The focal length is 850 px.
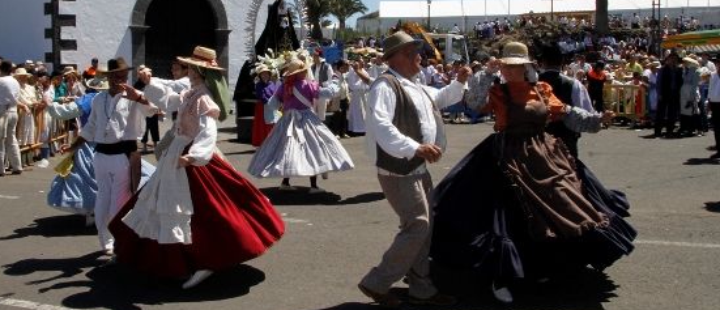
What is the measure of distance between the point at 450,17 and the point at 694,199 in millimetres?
38007

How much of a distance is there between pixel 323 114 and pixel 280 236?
5.22 meters

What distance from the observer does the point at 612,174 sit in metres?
12.3

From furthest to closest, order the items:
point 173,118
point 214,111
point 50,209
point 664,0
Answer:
point 664,0 > point 50,209 > point 173,118 > point 214,111

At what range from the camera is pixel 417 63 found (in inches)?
230

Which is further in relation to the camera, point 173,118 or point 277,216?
point 173,118

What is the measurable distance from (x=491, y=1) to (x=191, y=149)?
4547 cm

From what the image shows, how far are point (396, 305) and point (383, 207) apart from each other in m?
4.04

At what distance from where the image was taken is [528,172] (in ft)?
19.5

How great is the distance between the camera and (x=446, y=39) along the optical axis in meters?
29.3

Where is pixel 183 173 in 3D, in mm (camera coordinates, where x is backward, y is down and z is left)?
(-6373, 137, 1322)

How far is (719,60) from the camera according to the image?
1306 centimetres

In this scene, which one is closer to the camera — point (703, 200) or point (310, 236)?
point (310, 236)

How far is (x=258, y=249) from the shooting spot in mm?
6395

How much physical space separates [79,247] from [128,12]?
12606mm

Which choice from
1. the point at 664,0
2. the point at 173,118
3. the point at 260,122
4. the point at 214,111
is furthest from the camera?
the point at 664,0

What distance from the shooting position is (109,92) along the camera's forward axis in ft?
23.8

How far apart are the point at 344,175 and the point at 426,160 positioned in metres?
7.14

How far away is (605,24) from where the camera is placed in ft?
135

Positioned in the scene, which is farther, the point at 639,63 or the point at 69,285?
the point at 639,63

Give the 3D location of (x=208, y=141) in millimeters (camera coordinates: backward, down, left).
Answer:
(-6301, -97, 1122)

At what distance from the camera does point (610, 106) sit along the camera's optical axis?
2040 cm

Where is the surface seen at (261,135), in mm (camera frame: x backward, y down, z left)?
(-12335, -284, 1419)
